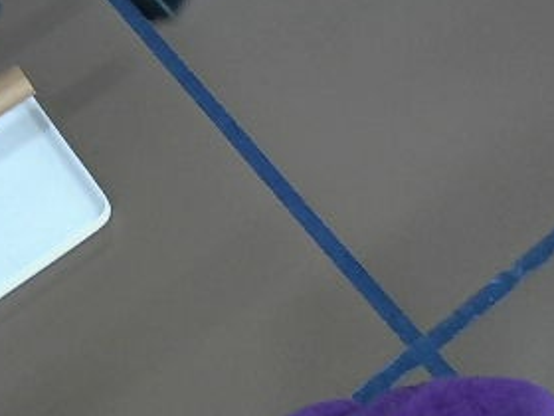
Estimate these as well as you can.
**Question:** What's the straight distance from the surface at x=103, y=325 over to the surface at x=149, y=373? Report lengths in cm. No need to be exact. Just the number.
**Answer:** 4

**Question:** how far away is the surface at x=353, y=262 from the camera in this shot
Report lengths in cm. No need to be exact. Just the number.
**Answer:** 46

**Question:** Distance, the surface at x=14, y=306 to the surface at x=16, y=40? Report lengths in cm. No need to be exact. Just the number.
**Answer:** 17

